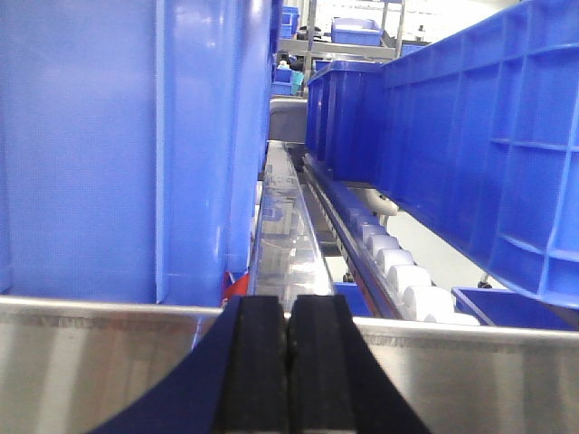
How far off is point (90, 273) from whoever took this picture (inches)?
8.7 inches
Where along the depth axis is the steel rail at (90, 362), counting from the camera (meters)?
0.195 meters
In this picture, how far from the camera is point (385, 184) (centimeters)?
55.4 centimeters
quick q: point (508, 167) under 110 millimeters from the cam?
no
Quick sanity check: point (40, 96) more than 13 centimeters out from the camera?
yes
